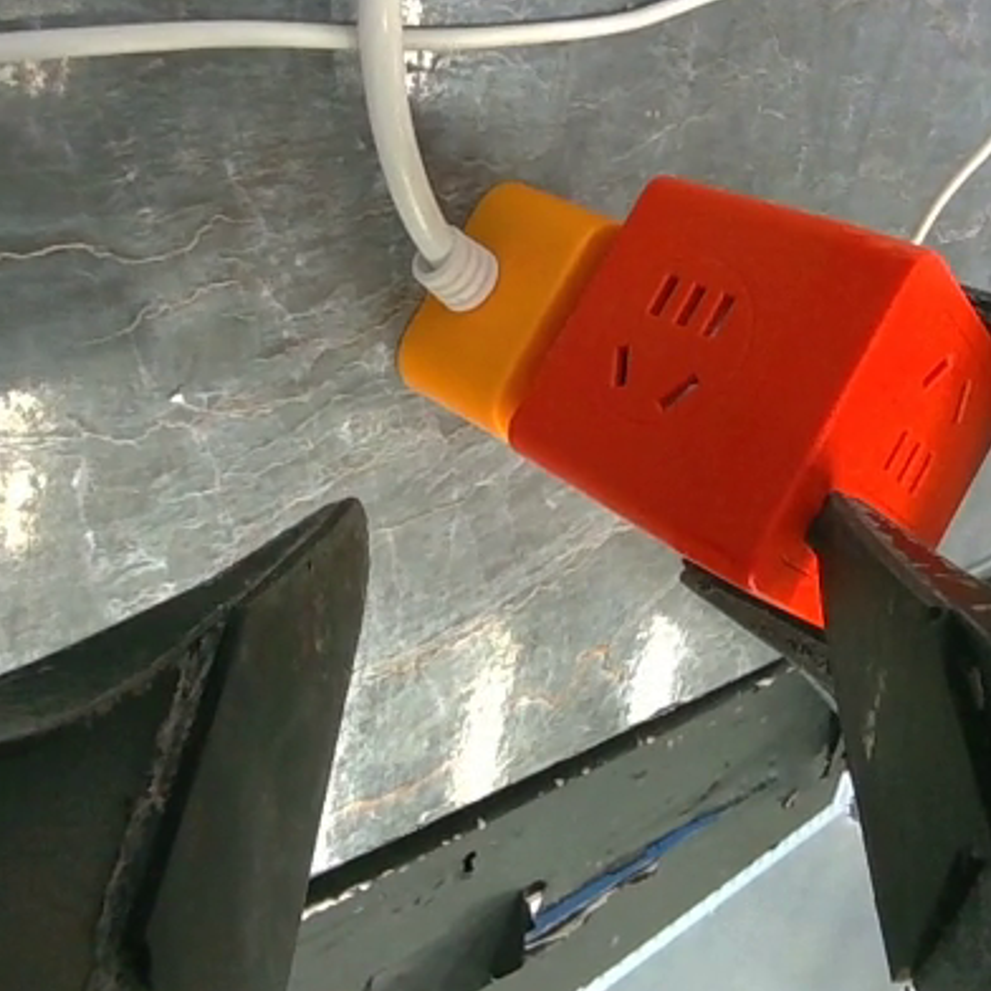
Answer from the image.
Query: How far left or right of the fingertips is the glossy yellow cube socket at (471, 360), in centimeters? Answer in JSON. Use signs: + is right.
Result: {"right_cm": -2}
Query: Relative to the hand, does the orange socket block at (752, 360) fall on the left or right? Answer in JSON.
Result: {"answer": "right"}
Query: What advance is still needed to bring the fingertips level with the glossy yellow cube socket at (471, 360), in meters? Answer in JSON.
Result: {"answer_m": 0.05}
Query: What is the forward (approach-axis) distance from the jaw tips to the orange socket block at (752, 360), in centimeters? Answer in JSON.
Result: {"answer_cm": 2}
